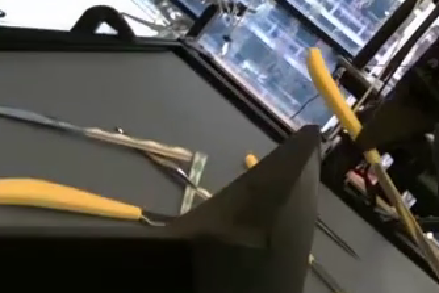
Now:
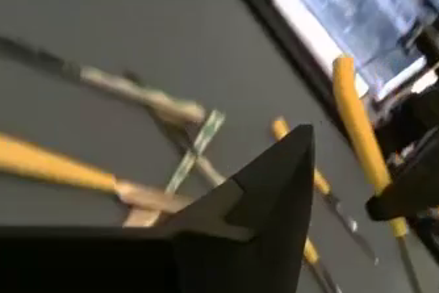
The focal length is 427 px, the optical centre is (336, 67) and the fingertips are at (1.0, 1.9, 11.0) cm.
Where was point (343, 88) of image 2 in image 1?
[319, 76]
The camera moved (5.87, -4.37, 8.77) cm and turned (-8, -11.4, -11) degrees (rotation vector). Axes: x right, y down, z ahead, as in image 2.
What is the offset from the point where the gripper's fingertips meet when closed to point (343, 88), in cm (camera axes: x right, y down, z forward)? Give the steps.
In image 1: (319, 76)
Lens distortion: small
With the camera's turn undone = (319, 76) rotated by (8, 11.4, 11) degrees = (409, 21)
Shift in y = 21 - 88 = -67 px
Pixels from centre = 21 - 67 = -46 px
Depth = (focal length · move down - pixels from centre · move ahead) / shift = (427 · (-4.37) - (-46) · 8.77) / (-67) = (-1865.99 - (-403.42)) / (-67) = -1462.57 / (-67) = 21.8 cm
Right of the camera = (x - centre x) · depth / focal length = (343 - 336) · 21.8 / 427 = 0.4 cm
Down from the camera = (y - centre y) · depth / focal length = (88 - 67) · 21.8 / 427 = 1.1 cm
From the fingertips = (right, down, depth) - fingertips = (0.4, 1.1, 21.8) - (1.0, 1.9, 11.0) = (-0.6, -0.8, 10.8) cm
Between the fingers? no
